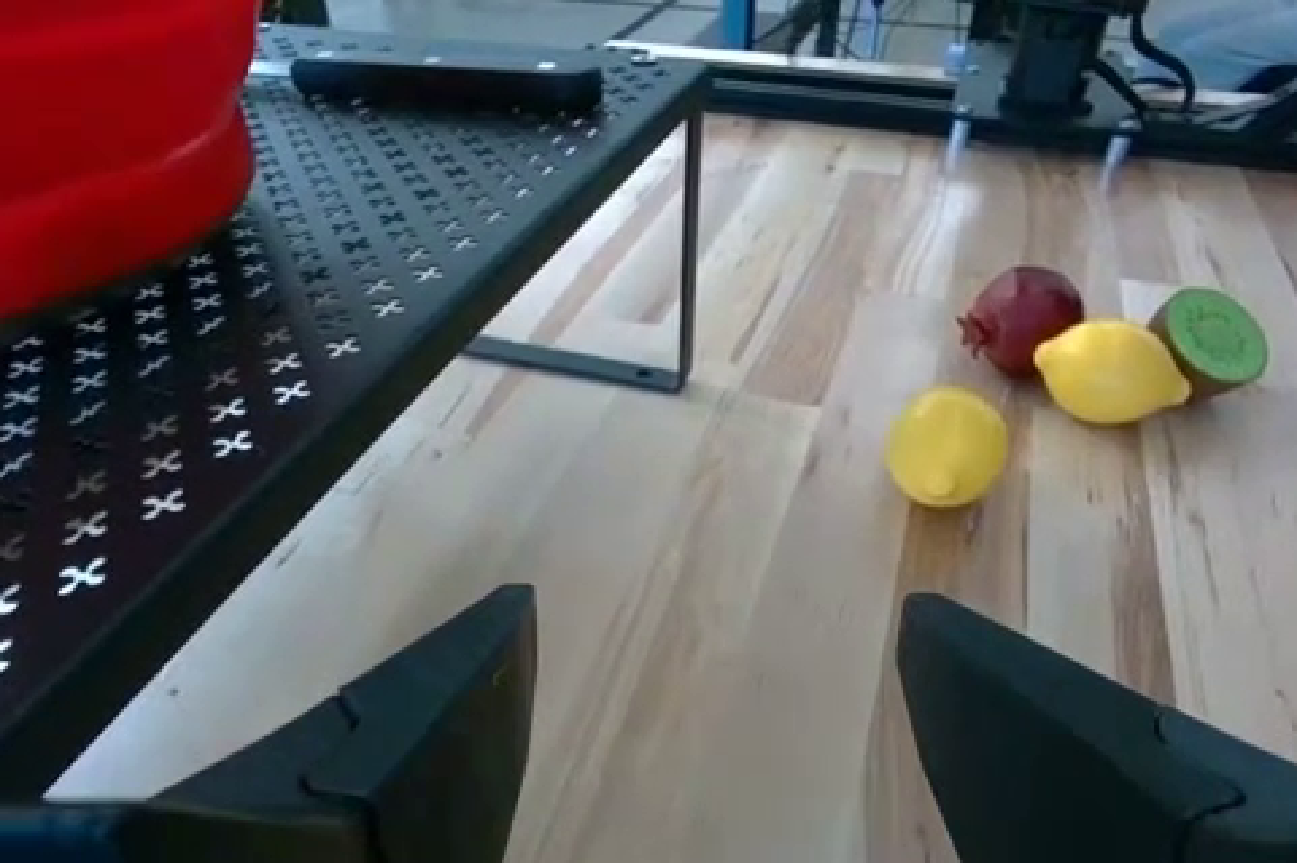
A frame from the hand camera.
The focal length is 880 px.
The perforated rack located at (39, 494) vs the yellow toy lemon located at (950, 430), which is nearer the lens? The perforated rack is closer to the camera.
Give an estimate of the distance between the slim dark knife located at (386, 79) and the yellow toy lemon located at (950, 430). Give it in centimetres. It comes to 22.7 centimetres.
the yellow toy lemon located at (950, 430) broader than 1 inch yes
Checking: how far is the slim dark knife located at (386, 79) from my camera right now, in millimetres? 282 millimetres.
